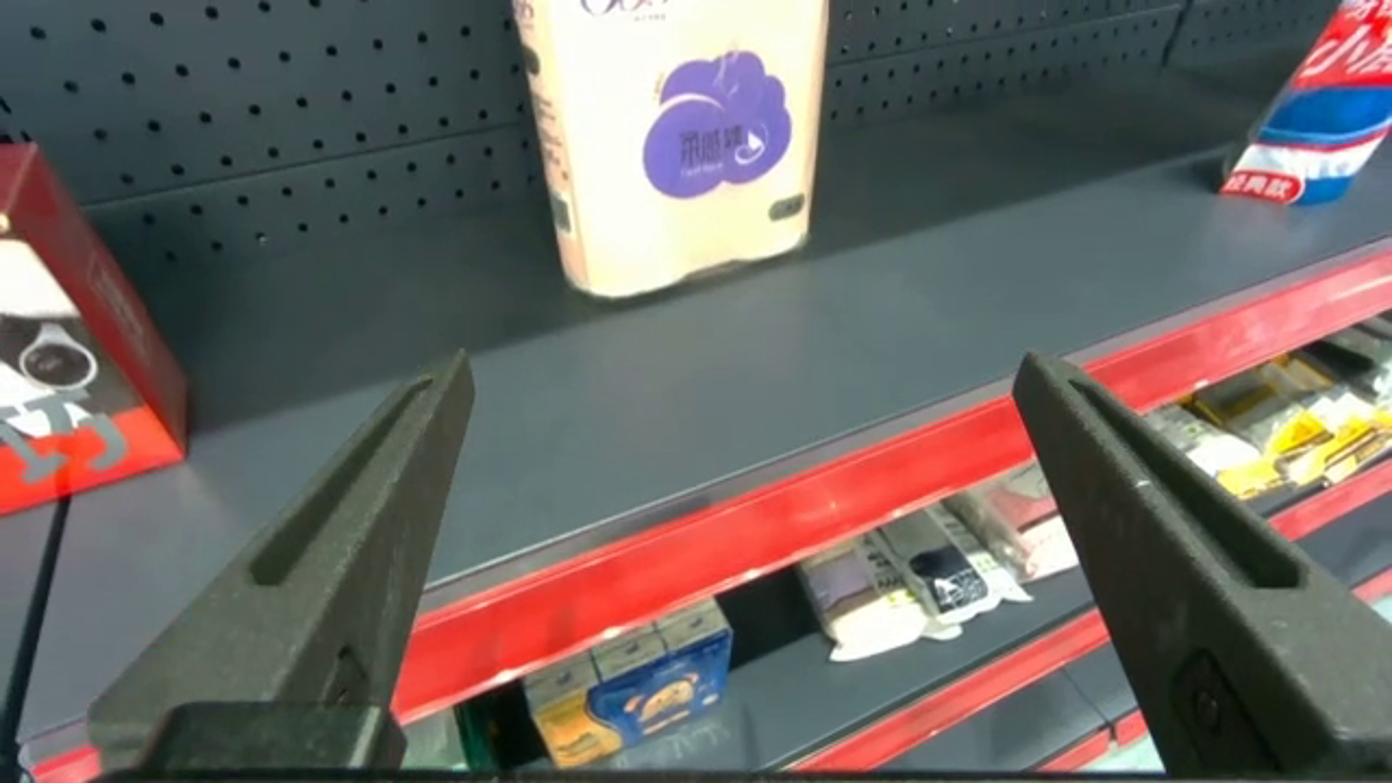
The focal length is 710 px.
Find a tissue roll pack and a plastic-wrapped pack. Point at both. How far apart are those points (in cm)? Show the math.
Tissue roll pack: pixel (675, 83), depth ≈ 34.4 cm
Plastic-wrapped pack: pixel (929, 555), depth ≈ 68.7 cm
Gap across the image ≈ 38.5 cm
Depth gap = 68.7 - 34.4 = 34.3 cm
Distance = √(gap across the image² + depth gap²) = √(38.5² + 34.3²) = 51.6 cm
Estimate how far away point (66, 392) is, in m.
0.283
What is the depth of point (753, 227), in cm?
41.6
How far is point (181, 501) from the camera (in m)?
0.313
